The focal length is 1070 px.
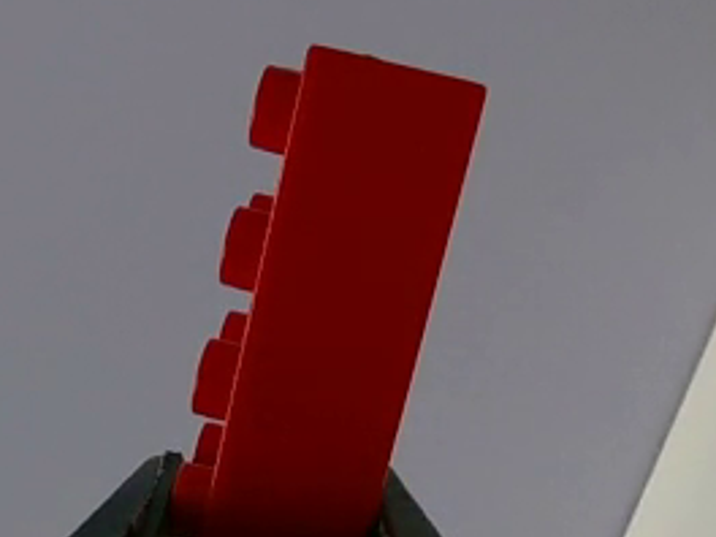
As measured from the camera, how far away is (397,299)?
115 millimetres

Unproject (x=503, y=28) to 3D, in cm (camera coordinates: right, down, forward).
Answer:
(6.9, -11.4, 52.0)

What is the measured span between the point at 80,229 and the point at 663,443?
0.31 m

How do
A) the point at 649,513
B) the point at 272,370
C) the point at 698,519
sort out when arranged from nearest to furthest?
the point at 272,370 < the point at 698,519 < the point at 649,513

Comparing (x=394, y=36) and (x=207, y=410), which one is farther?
(x=394, y=36)

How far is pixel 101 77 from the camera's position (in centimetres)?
49.2

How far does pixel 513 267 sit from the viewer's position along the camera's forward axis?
53.3 cm

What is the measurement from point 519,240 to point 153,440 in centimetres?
20.6

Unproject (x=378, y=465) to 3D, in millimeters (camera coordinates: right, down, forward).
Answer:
(2, 22, 119)

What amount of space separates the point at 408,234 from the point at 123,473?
0.43 meters

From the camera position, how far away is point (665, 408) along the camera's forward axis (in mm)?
552

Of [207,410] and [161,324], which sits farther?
[161,324]

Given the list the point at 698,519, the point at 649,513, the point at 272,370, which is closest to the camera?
the point at 272,370

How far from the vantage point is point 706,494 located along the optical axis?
1.620 feet

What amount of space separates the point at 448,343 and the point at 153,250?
152 millimetres

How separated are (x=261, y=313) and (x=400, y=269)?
0.052 ft

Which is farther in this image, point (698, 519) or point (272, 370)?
point (698, 519)

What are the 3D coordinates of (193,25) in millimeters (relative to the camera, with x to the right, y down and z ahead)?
(-76, -111, 496)

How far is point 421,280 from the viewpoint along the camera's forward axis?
0.378 ft

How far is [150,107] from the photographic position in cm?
49.7

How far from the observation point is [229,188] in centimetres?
50.7

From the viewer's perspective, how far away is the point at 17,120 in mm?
488

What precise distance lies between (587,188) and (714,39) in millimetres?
95
